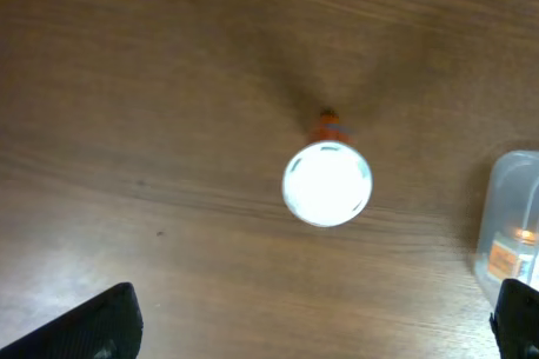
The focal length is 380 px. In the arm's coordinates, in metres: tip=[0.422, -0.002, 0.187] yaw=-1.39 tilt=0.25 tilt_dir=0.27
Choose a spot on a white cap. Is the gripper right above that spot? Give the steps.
White cap: at (326, 175)
Spot straight below the gripper: (322, 221)
Offset right in the image ≈ 0.001 m
Offset up in the image ≈ 0.018 m
Image right, in the arm's axes = (cos(yaw), sin(yaw)) = (cos(-1.39), sin(-1.39)) = (0.180, -0.984)
Image up, in the arm's axes = (-sin(yaw), cos(yaw)) = (0.984, 0.180)
Move = offset right × image right + offset up × image up = 0.001 × (0.180, -0.984) + 0.018 × (0.984, 0.180) = (0.018, 0.002) m
Goal = tip + move = (0.422, -0.002) + (0.018, 0.002) = (0.440, 0.000) m
Distance to move = √(0.018² + 0.002²) = 0.018 m
Lined up (within 0.02 m)? 0.018 < 0.02, so yes
